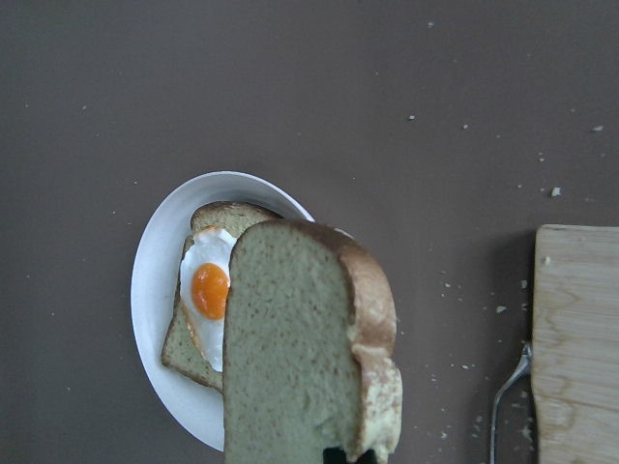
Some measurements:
* **the point at <416, 291> camera range (cm):** 27
* **the point at <179, 363> depth (cm):** 36
* **estimated depth of the point at <187, 124> (cm):** 37
* **est. distance the point at <416, 291> to the point at <3, 33> (cm):** 56
* **the point at <9, 130> observed depth (cm):** 52
* **farther one between the point at <93, 404> and the point at <3, 33>:** point at <3, 33>
